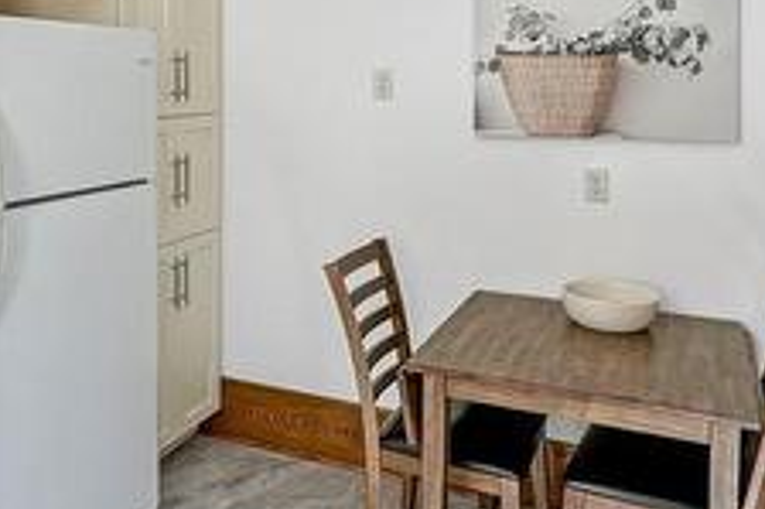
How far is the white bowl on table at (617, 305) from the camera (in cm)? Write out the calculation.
Edges: (562, 305), (661, 305)
Actual size: about 28.0 cm
Size in pixels = 661 - 562 = 99 px
Focal length: about 1020 px
Depth = focal length * actual size / size in pixels = 1020 * 28.0 / 99 = 288.5 cm
